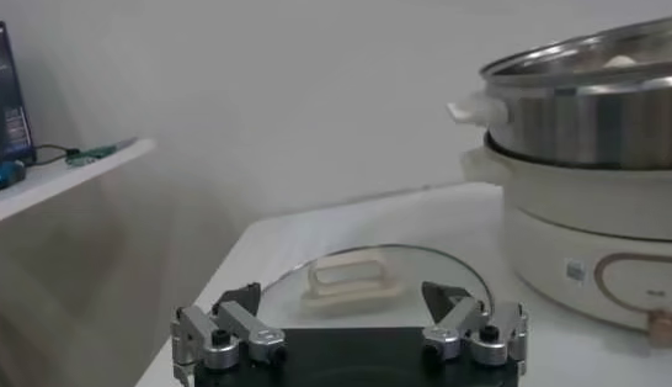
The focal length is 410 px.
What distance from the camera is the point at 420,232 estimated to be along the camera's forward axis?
598 mm

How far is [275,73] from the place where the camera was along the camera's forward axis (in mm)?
717

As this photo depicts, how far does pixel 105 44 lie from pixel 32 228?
471 millimetres

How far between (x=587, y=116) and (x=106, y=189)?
86.1 centimetres

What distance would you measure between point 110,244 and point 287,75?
1.816 ft

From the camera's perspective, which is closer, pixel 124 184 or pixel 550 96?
pixel 550 96

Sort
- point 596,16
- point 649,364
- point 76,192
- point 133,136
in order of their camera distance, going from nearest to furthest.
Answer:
point 649,364, point 596,16, point 133,136, point 76,192

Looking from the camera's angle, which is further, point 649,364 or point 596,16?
point 596,16

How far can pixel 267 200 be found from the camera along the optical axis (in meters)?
0.80

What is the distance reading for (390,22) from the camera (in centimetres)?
66.6

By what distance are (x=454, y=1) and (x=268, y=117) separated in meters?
0.37

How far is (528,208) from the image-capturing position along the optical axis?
1.263ft

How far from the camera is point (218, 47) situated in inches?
28.05

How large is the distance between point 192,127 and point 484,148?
557 millimetres

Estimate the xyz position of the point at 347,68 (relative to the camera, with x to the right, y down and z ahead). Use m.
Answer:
(0.019, -0.215, 0.699)

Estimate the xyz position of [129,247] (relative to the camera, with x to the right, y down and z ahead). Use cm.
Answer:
(-45.9, 11.9, 87.7)

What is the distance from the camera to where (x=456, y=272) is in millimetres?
482

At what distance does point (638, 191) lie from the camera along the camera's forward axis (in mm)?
297

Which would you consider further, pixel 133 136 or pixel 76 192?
pixel 76 192

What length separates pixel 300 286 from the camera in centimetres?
52.9

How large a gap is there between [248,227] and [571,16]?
672 millimetres

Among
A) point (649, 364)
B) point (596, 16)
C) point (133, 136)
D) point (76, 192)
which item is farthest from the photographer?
point (76, 192)

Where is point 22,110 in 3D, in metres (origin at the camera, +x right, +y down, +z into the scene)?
(-0.571, -0.151, 0.708)
